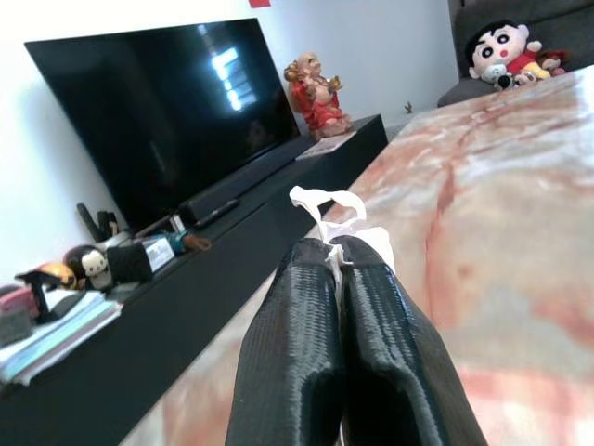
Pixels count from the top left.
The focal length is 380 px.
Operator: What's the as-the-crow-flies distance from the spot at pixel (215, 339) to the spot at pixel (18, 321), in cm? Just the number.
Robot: 66.8
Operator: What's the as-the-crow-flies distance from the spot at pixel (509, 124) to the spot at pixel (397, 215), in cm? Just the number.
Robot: 28.0
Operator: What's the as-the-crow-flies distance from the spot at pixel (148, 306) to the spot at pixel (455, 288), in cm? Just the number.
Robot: 80.7
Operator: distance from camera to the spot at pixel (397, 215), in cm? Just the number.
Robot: 41.2
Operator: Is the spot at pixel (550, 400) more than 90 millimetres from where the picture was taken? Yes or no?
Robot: Yes.
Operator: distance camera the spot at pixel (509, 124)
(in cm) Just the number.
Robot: 55.2
